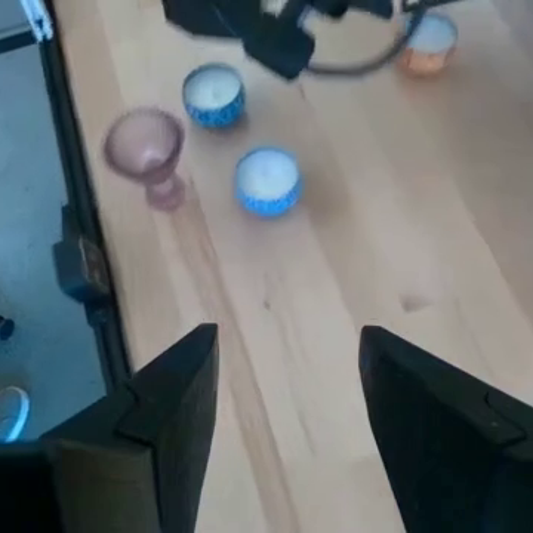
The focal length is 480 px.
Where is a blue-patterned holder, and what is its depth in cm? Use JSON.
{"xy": [219, 117], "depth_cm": 47.4}
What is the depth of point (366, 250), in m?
0.439
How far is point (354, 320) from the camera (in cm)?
41.7
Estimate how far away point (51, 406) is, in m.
1.210
